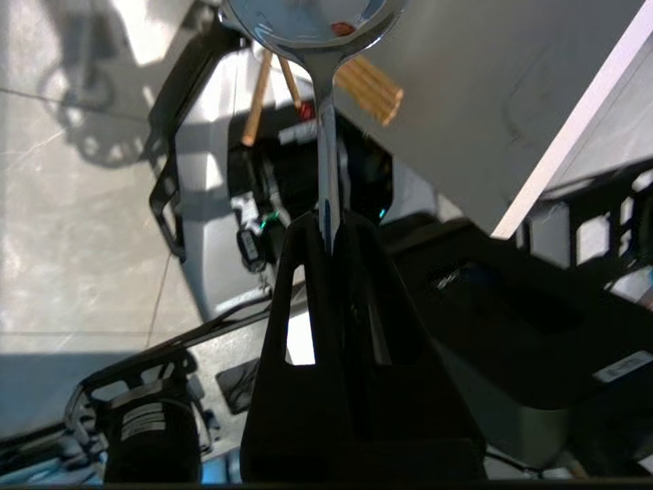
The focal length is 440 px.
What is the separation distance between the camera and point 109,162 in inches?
36.00

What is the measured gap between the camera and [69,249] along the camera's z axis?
981 millimetres

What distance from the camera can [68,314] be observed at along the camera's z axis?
1075 millimetres

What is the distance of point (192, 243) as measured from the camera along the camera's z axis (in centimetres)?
80.4

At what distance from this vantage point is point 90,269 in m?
1.031

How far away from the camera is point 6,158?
0.821 meters

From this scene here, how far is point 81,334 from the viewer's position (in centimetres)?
112.7
